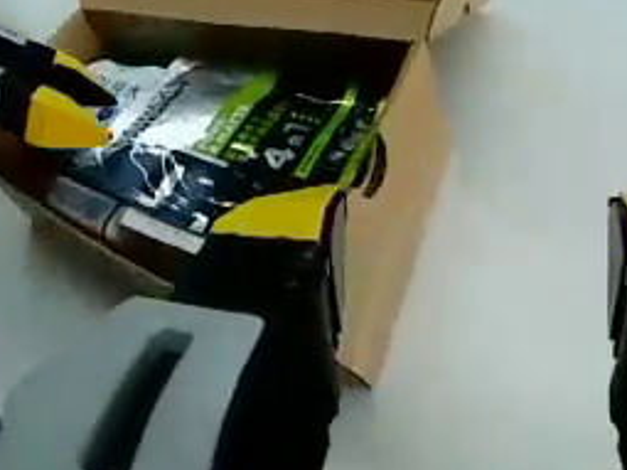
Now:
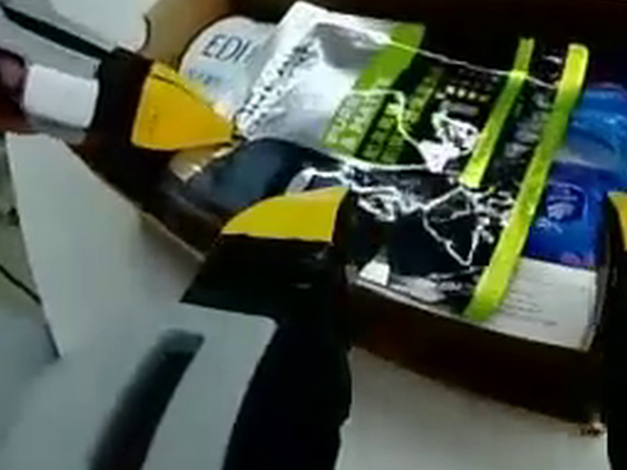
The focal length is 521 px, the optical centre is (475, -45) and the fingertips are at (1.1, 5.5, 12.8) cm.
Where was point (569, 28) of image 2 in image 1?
[356, 64]
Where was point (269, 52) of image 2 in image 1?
[131, 87]
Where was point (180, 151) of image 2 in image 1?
[65, 151]
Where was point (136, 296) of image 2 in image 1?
[30, 292]
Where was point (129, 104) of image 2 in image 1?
[22, 108]
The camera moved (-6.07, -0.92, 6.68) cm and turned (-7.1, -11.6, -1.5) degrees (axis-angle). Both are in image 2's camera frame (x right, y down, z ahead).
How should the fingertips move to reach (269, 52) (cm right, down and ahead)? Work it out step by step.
In image 1: (131, 87)
Lens distortion: too large to triangulate
Depth by eye ≈ 24.8 cm
Right of the camera ≈ -10.5 cm
Down from the camera ≈ 5.0 cm
Offset = (right, down, depth) − fingertips = (-10.5, 5.0, 24.8) − (1.1, 5.5, 12.8) = (-11.6, -0.5, 12.0) cm
Between the fingers? no
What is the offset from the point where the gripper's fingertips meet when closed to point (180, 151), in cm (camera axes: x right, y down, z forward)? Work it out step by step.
In image 1: (65, 151)
Lens distortion: too large to triangulate
Depth by eye ≈ 18.9 cm
Right of the camera ≈ -12.8 cm
Down from the camera ≈ 8.5 cm
Offset = (right, down, depth) − fingertips = (-12.8, 8.5, 18.9) − (1.1, 5.5, 12.8) = (-13.9, 3.0, 6.1) cm
Between the fingers? no
